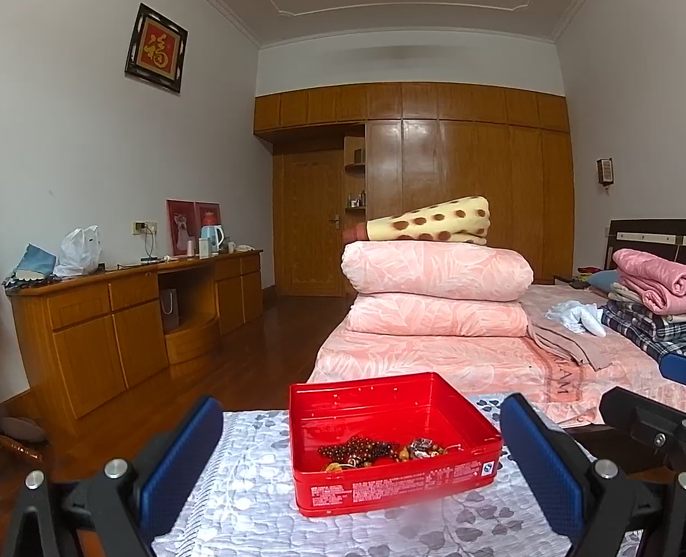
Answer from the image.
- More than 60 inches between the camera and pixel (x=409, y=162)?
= Yep.
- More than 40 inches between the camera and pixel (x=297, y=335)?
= Yep.
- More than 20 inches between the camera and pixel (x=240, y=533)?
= Nope.
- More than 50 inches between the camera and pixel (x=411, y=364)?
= Nope.
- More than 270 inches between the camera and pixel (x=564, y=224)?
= Nope.
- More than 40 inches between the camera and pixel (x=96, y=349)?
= Yep.
